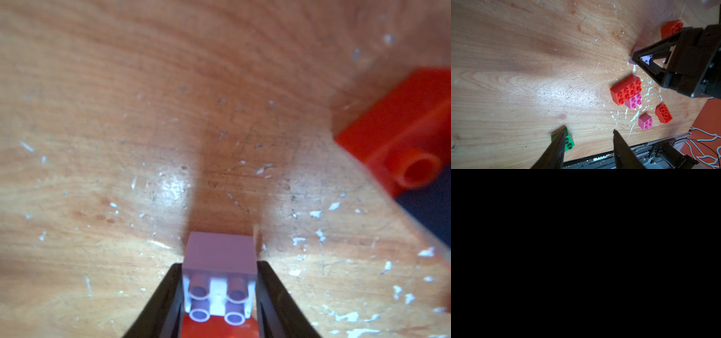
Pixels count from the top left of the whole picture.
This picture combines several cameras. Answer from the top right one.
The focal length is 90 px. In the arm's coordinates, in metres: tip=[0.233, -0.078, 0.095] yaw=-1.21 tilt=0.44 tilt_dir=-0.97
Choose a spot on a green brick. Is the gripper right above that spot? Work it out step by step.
Green brick: at (569, 140)
Going straight down, the gripper lands at: (568, 96)
Gap right in the image ≈ -0.008 m
Gap up in the image ≈ -0.074 m
Image right, in the arm's axes = (cos(yaw), sin(yaw)) = (cos(-1.21), sin(-1.21)) = (0.353, -0.936)
Image up, in the arm's axes = (-sin(yaw), cos(yaw)) = (0.936, 0.353)
Move = gap right × image right + gap up × image up = -0.008 × (0.353, -0.936) + (-0.074) × (0.936, 0.353) = (-0.072, -0.019) m
Target = tip + move = (0.233, -0.078) + (-0.072, -0.019) = (0.161, -0.097) m
Length of the move = √((-0.072)² + (-0.019)²) = 0.074 m
Lined up (within 0.02 m)? 0.074 ≥ 0.02, so no
